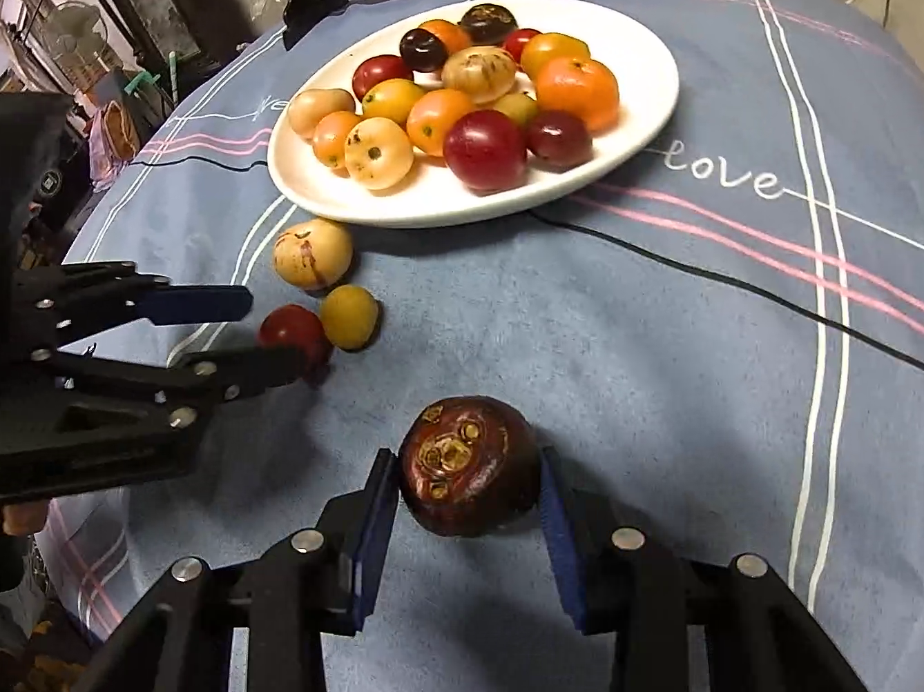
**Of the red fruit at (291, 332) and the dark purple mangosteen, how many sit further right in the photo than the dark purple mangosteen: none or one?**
None

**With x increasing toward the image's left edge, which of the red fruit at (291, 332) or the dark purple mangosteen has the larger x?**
The red fruit

